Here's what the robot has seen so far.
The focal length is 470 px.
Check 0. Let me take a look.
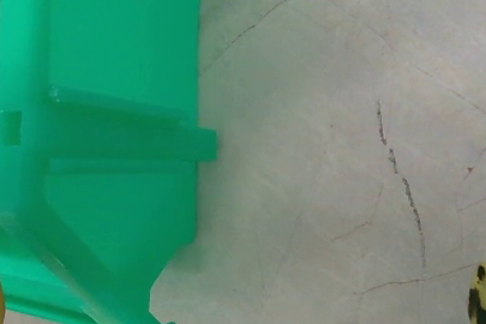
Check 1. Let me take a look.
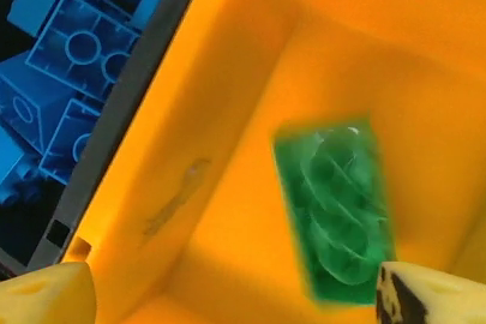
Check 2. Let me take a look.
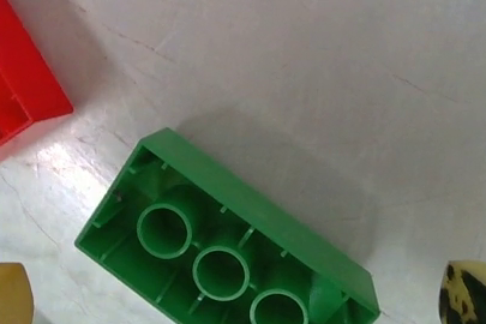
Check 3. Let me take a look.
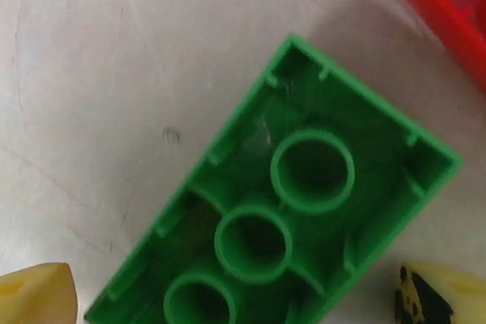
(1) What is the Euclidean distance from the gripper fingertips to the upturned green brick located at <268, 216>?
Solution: 23 mm
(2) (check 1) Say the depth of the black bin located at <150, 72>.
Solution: 142 mm
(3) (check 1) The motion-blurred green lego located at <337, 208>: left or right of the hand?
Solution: Right
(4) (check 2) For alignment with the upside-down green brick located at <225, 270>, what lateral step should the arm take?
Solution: 2 mm to the left
